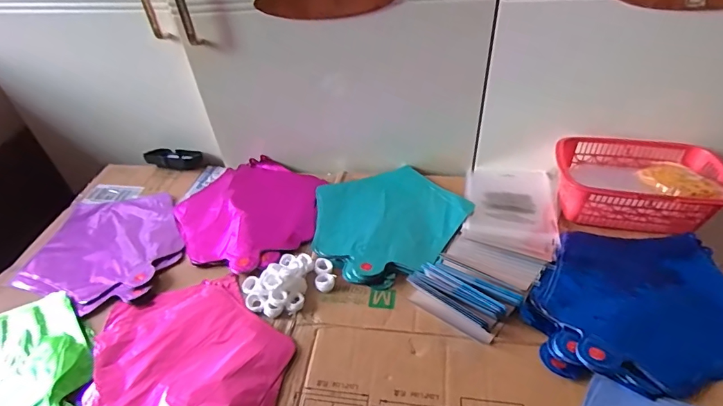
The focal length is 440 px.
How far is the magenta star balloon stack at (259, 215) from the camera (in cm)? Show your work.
Edges: (187, 257), (323, 180)
Actual size ≈ 25.5 cm
Size in the image = √((323 - 187)² + (257 - 180)²) = 156 px
Depth = focal length × actual size / size in the image = 440 × 25.5 / 156 = 71.9 cm
